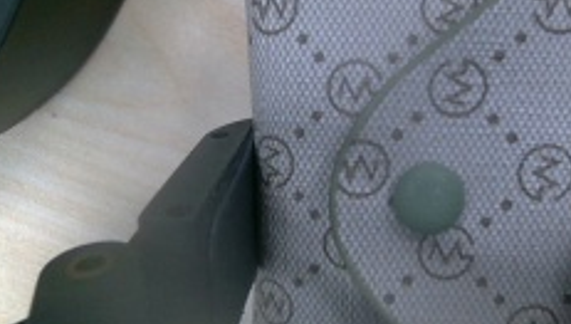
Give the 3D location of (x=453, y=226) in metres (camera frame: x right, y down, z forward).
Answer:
(0.024, 0.009, 0.076)

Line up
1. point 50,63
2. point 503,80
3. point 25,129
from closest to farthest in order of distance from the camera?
point 503,80 < point 50,63 < point 25,129

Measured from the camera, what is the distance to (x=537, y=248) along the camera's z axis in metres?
0.074

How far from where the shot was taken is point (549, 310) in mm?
76

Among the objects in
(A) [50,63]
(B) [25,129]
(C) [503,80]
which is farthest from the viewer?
(B) [25,129]

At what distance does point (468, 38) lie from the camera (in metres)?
0.069

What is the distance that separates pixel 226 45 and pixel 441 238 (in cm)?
6.4

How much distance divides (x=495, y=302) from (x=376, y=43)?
0.136ft

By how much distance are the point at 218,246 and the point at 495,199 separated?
3.9 cm

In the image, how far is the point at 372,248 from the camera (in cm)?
7.9

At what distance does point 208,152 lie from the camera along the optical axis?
0.087 metres

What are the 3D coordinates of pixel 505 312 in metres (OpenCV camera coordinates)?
(0.032, 0.022, 0.077)

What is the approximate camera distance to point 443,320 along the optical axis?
7.9cm

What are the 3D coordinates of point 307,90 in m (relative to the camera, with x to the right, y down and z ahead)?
(0.003, -0.010, 0.077)

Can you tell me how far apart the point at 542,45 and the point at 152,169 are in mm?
89

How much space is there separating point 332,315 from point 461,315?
0.019m

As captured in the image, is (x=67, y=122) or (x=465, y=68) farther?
(x=67, y=122)

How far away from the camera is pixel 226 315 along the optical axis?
0.078 meters

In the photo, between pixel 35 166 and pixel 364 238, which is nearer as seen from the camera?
pixel 364 238

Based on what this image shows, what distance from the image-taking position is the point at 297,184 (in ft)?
0.265

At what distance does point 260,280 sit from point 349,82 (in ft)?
0.118

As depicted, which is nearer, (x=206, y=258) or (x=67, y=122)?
(x=206, y=258)

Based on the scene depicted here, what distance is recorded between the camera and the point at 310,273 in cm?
8.3
